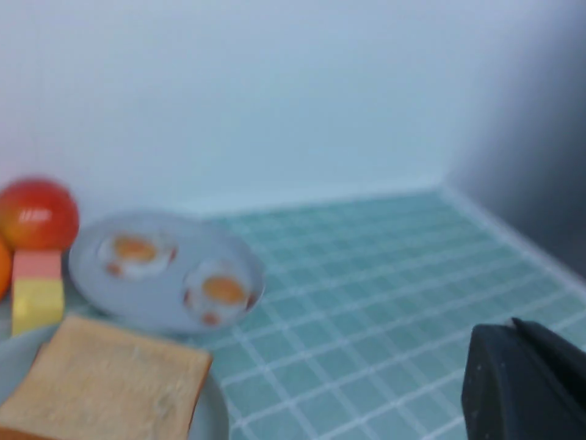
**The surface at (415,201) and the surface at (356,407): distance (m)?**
Estimated: 0.521 m.

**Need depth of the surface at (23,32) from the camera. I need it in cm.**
Estimated at 46.5 cm.

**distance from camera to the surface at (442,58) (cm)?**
Somewhere near 81.4 cm.

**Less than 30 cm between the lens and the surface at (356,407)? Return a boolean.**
False

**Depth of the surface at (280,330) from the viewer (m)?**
It's 0.561 m away.

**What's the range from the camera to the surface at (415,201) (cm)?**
It's roughly 95.6 cm from the lens.

